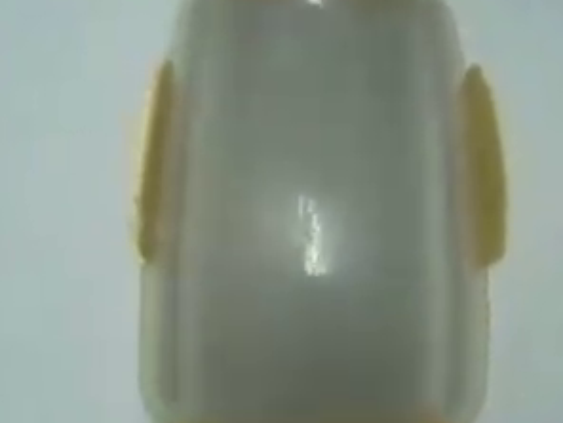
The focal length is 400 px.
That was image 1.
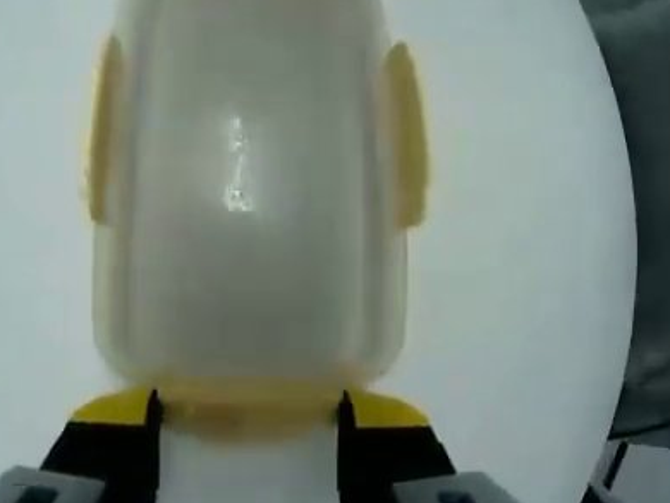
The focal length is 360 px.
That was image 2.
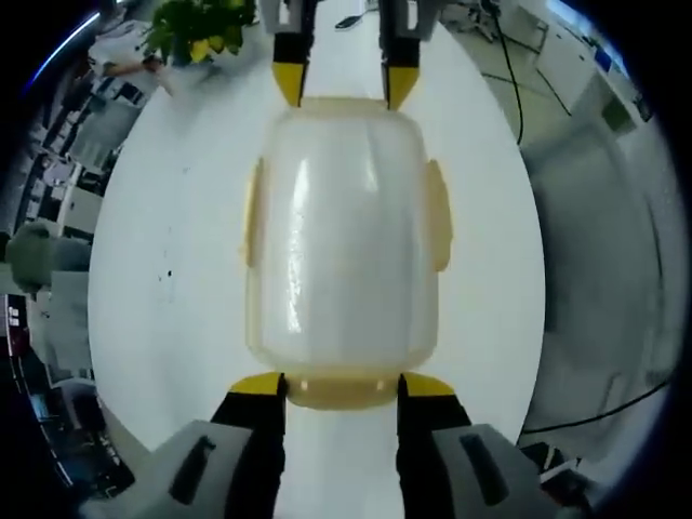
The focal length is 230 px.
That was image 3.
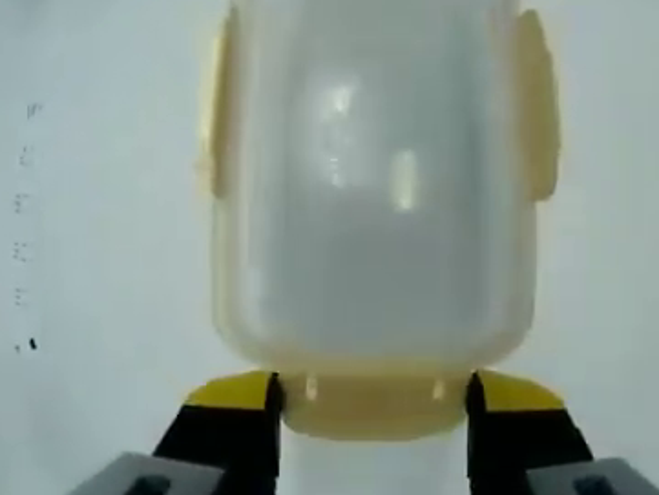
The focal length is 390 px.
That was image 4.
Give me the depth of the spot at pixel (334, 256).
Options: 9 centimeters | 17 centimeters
17 centimeters
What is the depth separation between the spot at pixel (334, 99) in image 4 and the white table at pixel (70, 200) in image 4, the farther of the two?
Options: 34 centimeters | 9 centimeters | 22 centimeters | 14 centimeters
9 centimeters
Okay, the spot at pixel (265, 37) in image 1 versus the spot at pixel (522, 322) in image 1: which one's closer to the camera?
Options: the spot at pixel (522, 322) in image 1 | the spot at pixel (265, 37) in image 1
the spot at pixel (522, 322) in image 1
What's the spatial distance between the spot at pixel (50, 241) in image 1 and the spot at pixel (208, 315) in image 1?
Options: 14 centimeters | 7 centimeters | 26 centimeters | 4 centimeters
7 centimeters
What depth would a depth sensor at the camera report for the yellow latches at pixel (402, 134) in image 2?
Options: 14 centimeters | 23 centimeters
14 centimeters
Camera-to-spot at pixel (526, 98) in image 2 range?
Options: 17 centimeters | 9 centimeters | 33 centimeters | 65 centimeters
17 centimeters
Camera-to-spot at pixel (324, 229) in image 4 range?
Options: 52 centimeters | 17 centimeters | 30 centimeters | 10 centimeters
17 centimeters
